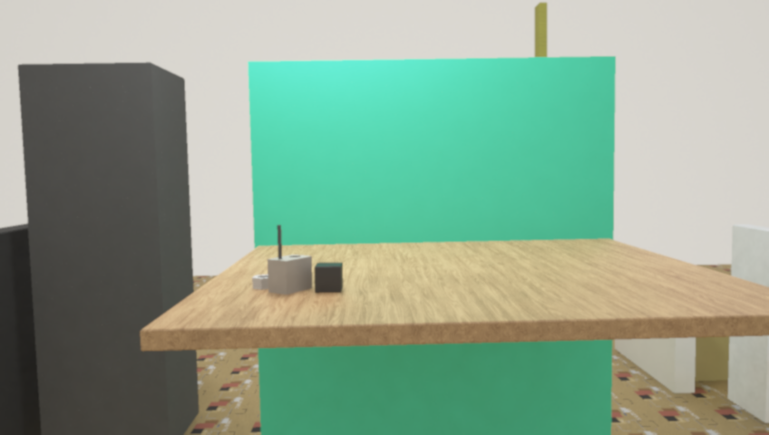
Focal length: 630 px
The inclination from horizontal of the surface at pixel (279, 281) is 90°.
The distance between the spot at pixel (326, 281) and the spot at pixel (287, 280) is 6.6 cm.
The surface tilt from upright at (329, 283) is 0°.
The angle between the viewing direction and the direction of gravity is 85°.
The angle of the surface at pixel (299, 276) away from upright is 0°.
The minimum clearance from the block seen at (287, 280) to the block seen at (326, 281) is 0.9 cm.
